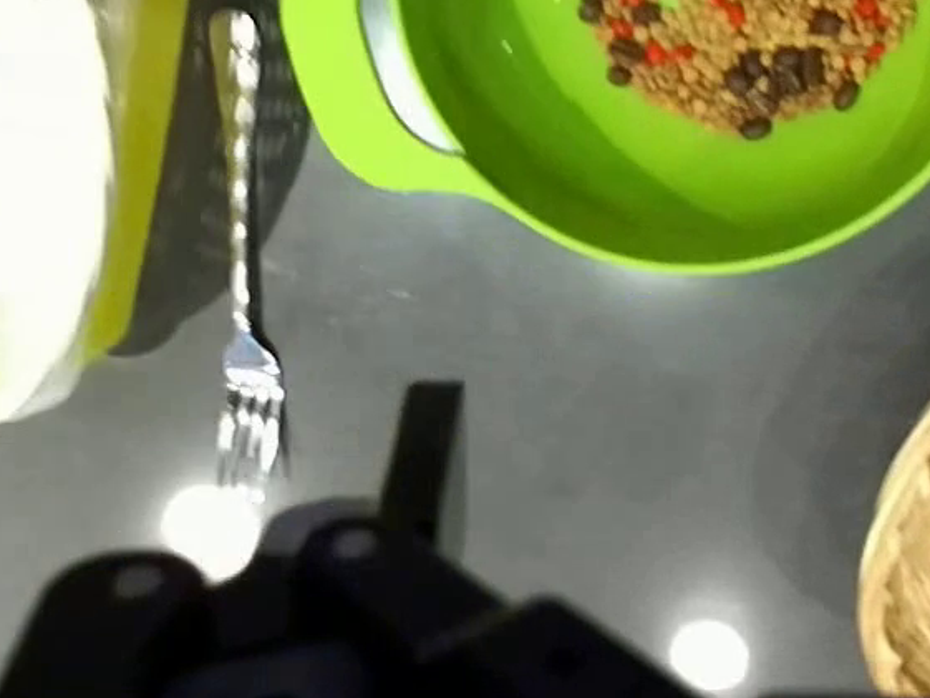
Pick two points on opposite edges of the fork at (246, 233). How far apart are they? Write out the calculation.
Real span ~ 20.4 cm
Edges: (243, 12), (251, 494)
Span in the image = sqrt((251 - 243)**2 + (494 - 12)**2) = 482 px
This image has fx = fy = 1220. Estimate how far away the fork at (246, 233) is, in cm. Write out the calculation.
Depth = focal length * real span / span in the image = 1220 * 20.4 / 482 = 51.6 cm
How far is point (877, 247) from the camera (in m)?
0.447
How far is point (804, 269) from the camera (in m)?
0.454
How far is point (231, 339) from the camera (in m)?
0.513
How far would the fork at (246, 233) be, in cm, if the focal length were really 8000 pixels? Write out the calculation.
Depth = focal length * real span / span in the image = 8000 * 20.4 / 482 = 338.6 cm
